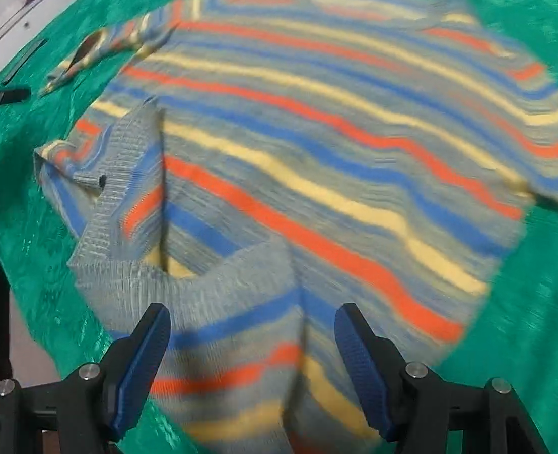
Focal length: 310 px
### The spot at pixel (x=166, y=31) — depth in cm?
28.8 cm or so.

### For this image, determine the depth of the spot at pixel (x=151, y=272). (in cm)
About 16.4 cm from the camera.

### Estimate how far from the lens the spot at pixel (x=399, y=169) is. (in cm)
Looks like 16.6 cm.

